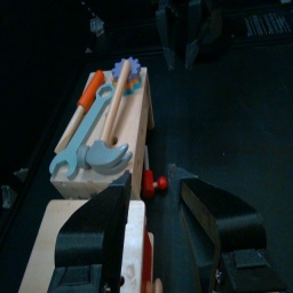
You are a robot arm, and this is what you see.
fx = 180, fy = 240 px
1. Tell me the distance between the spot at (48, 242) and the spot at (176, 134). Use inches.
10.4 inches
2. Please report the distance between the lens and the spot at (82, 64). Use inches.
21.7 inches
3. How far is the spot at (24, 41) away from the spot at (82, 64), in inches?
7.1 inches
4. What's the camera depth reading for the spot at (55, 117), in inches?
17.7 inches
5. how far apart the spot at (85, 172) and the spot at (55, 117)
Use inches.
11.3 inches
6. Which is nearer to the camera, would you say: the spot at (85, 172) or the spot at (161, 133)?
the spot at (85, 172)
